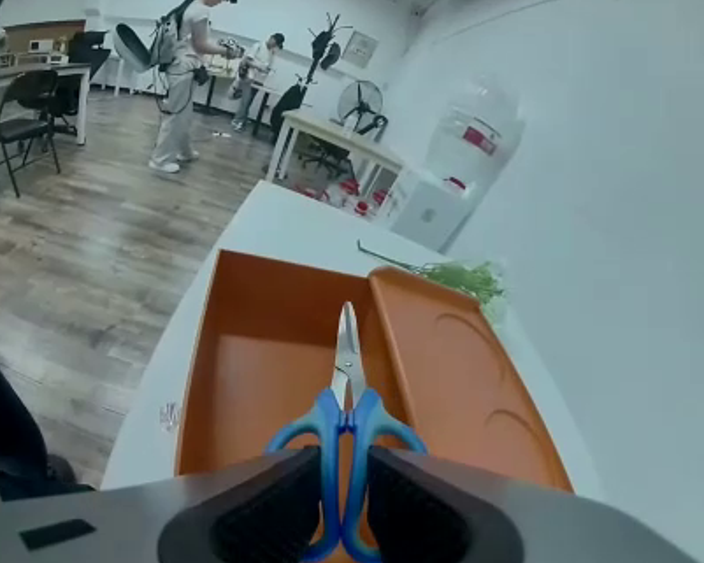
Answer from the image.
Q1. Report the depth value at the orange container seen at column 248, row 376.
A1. 19.7 centimetres, roughly.

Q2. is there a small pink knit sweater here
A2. No.

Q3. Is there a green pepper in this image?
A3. No.

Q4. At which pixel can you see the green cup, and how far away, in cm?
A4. The camera can't see the green cup from here.

